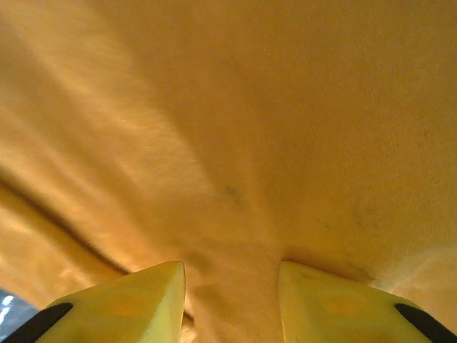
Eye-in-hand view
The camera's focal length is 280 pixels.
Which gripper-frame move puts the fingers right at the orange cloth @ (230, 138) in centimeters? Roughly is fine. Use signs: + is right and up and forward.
(0, 5, 0)

